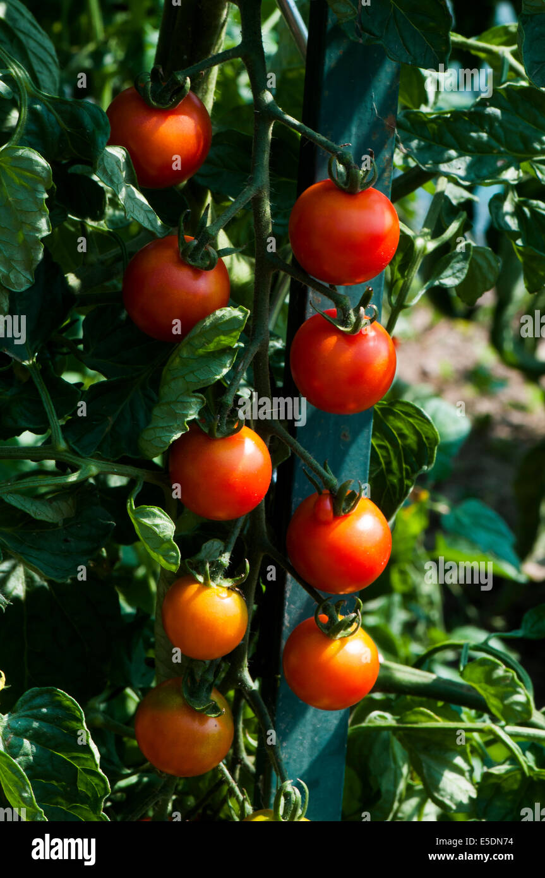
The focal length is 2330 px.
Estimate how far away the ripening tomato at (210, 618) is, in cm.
64.3
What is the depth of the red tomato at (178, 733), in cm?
65.7
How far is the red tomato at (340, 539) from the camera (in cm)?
65.2
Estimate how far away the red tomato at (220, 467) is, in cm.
63.8
